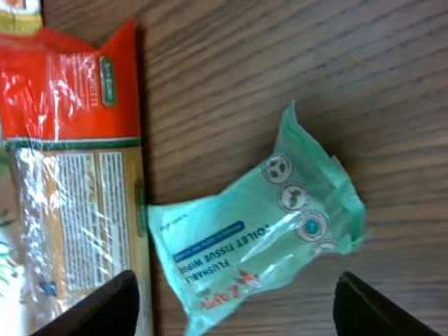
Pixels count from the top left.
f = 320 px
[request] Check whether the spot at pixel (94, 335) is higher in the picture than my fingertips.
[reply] no
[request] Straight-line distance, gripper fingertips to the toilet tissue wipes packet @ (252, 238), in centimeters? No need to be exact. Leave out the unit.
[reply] 5
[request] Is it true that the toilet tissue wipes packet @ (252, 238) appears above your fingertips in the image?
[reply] yes
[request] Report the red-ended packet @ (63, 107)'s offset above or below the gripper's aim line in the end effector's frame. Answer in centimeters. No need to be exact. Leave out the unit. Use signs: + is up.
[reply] 4
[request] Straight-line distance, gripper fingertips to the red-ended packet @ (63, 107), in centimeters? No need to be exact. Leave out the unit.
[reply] 12
